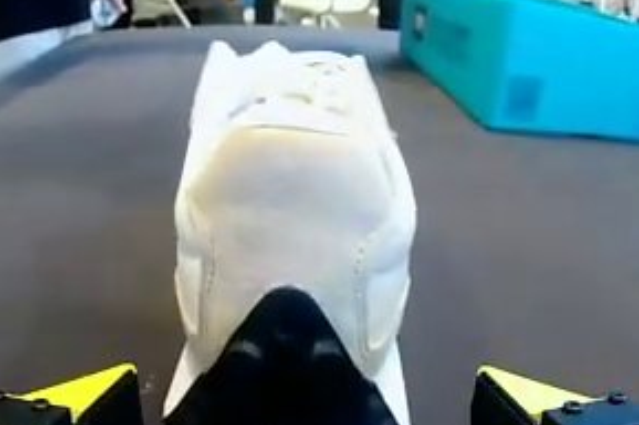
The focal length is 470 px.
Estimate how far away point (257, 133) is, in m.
0.110
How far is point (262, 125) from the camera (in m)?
0.111
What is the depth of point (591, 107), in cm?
45.4
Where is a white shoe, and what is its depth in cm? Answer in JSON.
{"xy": [295, 198], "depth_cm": 11.1}
